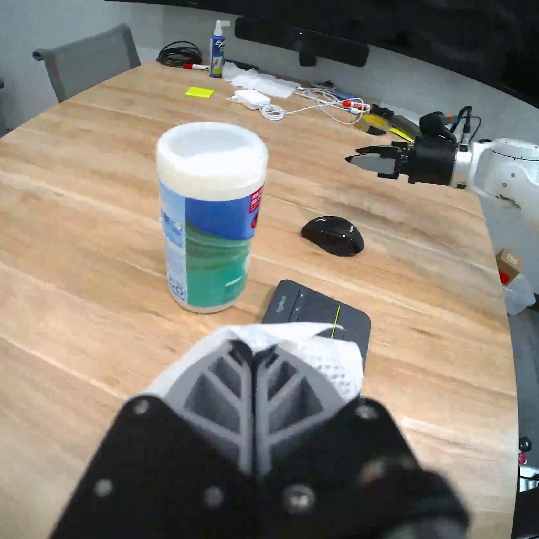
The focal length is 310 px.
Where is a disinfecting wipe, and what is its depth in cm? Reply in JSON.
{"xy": [212, 165], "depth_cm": 26.8}
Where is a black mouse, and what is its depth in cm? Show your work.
Location: (335, 234)
Edge pixels: (311, 220), (361, 250)
Apparent size = √((361 − 311)² + (250 − 220)²) = 58 px
Actual size ≈ 9.7 cm
Distance = focal length × actual size / apparent size = 310 × 9.7 / 58 = 51.8 cm
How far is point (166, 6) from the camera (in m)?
1.150
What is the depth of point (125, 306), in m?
0.401
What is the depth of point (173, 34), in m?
1.225
